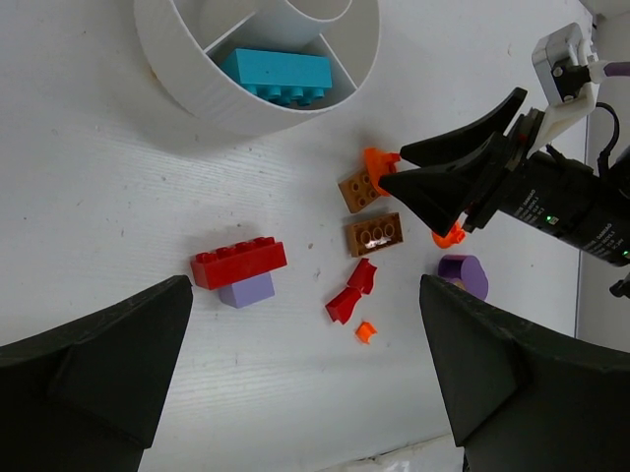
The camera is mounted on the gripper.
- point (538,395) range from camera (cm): 7.0
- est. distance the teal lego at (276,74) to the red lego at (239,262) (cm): 12.8
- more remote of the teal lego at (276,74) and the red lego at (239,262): red lego
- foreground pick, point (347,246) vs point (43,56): point (43,56)
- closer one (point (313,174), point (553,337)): point (553,337)
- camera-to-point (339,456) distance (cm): 36.9
